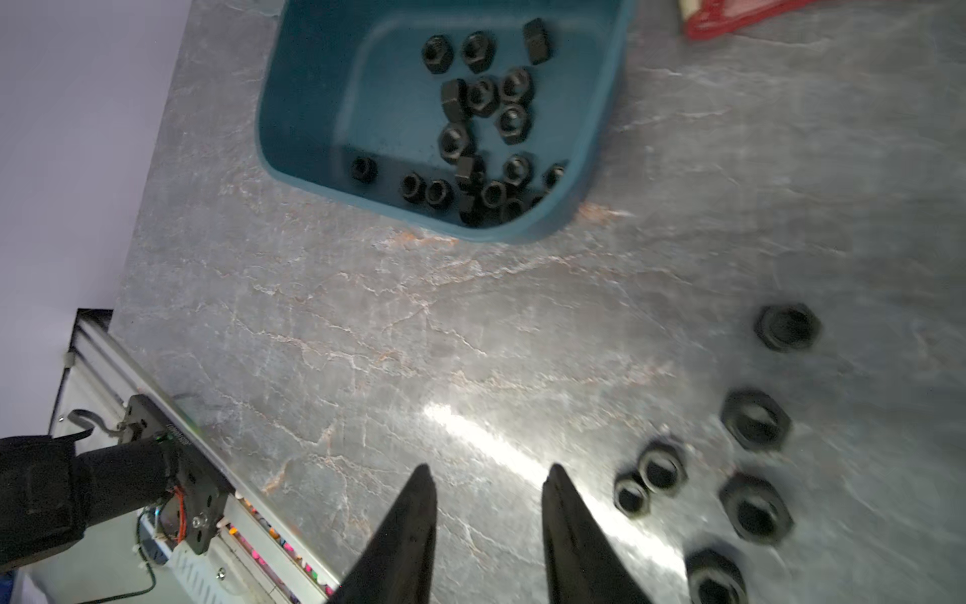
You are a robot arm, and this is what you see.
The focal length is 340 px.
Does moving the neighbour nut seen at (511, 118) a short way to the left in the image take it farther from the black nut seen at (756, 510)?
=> yes
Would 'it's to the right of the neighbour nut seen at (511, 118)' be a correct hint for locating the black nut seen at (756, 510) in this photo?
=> yes
